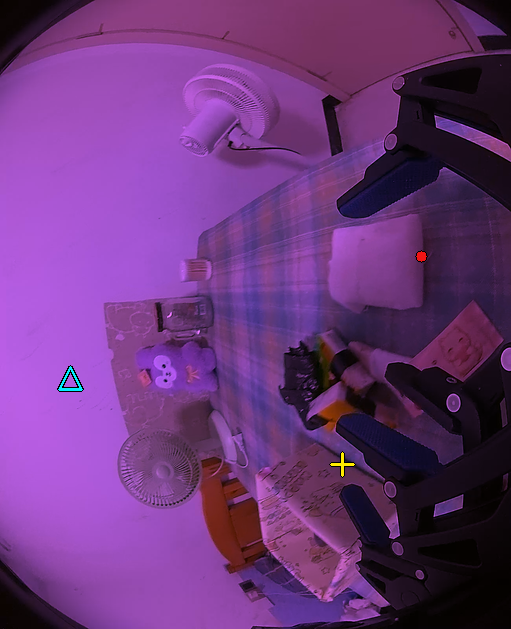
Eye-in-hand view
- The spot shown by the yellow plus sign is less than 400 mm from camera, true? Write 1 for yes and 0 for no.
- 1
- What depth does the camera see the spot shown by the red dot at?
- 153 mm
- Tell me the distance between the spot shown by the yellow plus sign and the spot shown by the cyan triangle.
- 679 mm
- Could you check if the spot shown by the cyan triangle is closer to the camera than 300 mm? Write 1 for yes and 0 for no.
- 0
